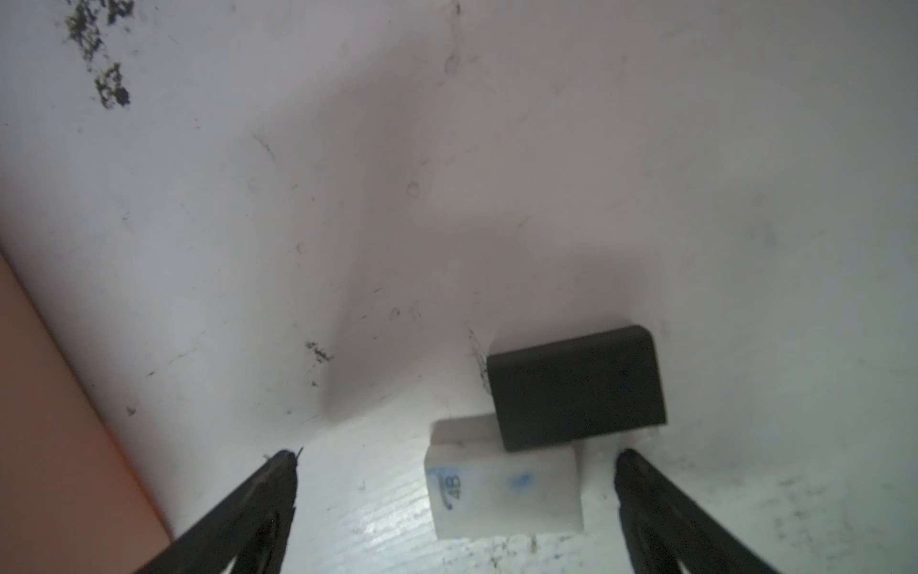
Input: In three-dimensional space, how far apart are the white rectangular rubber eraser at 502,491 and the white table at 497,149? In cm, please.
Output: 9.2 cm.
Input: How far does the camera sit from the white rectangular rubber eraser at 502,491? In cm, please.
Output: 9.4 cm.
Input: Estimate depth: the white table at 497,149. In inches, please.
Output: 3.6 in.
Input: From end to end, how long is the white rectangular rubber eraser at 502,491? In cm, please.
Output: 4.4 cm.
